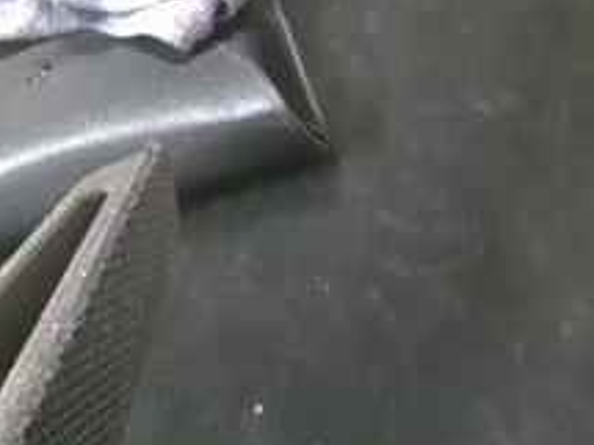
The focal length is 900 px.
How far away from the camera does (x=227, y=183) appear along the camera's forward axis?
0.327 m

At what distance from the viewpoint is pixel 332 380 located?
0.303m

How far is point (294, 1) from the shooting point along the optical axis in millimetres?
341

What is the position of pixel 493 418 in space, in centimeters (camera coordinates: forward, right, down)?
(28.2, 6.3, 6.3)

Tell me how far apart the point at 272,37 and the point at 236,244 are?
76 mm

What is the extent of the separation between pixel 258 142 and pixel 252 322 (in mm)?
63

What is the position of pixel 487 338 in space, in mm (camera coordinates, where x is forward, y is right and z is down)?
(289, 63, 38)

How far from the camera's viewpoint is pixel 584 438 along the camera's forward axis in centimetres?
27.1

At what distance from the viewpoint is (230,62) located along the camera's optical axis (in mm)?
306

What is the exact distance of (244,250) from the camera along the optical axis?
1.063ft

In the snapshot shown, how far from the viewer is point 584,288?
282 mm

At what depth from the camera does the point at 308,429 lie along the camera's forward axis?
30.2 centimetres

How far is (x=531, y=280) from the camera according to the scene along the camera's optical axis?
0.288 metres

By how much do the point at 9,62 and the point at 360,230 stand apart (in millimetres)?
141

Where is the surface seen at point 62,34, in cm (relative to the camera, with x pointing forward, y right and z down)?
(35.6, -8.7, -7.1)

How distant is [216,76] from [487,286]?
11.3 centimetres
